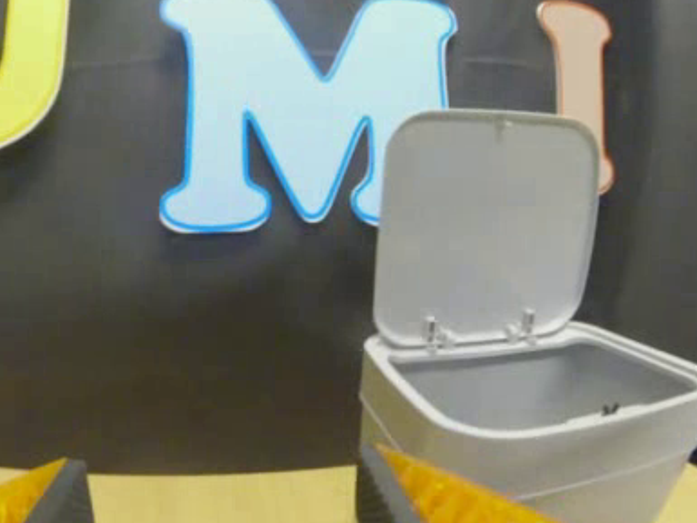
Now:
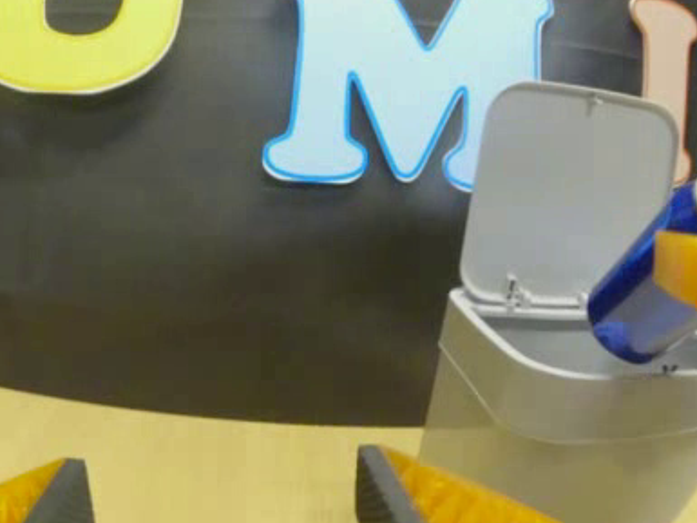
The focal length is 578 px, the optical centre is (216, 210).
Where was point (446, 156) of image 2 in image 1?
[353, 192]
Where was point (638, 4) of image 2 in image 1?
[545, 11]
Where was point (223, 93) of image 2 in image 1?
[115, 144]
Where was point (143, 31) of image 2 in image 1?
[27, 84]
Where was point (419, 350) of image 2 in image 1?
[340, 402]
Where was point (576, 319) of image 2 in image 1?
[505, 353]
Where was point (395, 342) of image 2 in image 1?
[317, 394]
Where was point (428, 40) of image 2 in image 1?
[325, 71]
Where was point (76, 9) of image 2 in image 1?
out of view
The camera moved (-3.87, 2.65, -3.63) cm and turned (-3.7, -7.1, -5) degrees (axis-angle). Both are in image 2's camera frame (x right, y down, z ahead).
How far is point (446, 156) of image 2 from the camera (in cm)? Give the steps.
Match in image 1: (353, 192)
Lens distortion: too large to triangulate
Depth by eye ~ 73.7 cm
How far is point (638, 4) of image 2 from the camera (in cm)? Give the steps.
Match in image 1: (545, 11)
Lens distortion: too large to triangulate
Depth by eye ~ 68.9 cm
